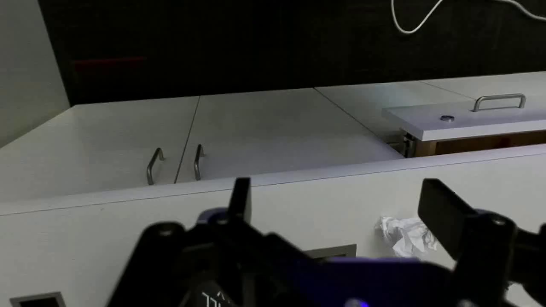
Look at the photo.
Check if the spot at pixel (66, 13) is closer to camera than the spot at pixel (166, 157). no
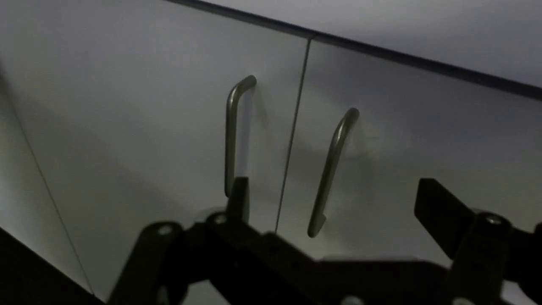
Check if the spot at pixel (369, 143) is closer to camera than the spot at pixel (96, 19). yes
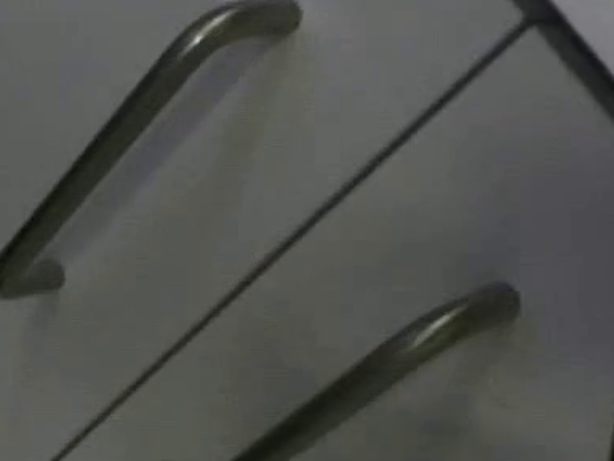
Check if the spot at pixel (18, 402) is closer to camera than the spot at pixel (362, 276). no
